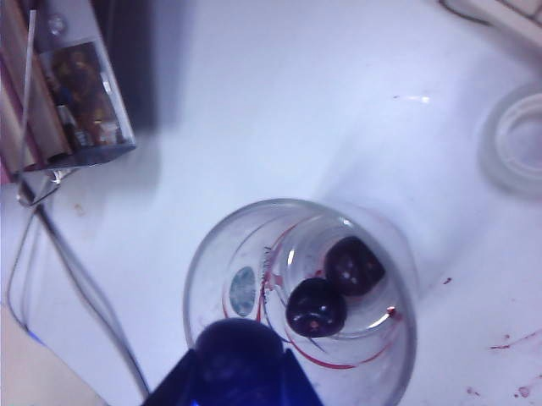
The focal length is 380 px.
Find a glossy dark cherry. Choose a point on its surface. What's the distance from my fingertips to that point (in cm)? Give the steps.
Where the fingertips would meet: pixel (239, 351), depth ≈ 9.6 cm
Glossy dark cherry: pixel (352, 268), depth ≈ 17.6 cm
Ahead = object depth - fingertip depth = 17.6 - 9.6 = 8.0 cm
Right of the fingertips ≈ 4.4 cm
Down from the fingertips ≈ -0.7 cm
Distance = √(ahead² + right² + down²) = √(8.0² + 4.4² + (-0.7)²) = 9.2 cm
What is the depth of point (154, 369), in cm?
26.1
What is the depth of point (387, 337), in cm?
19.4
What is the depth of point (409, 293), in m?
0.19
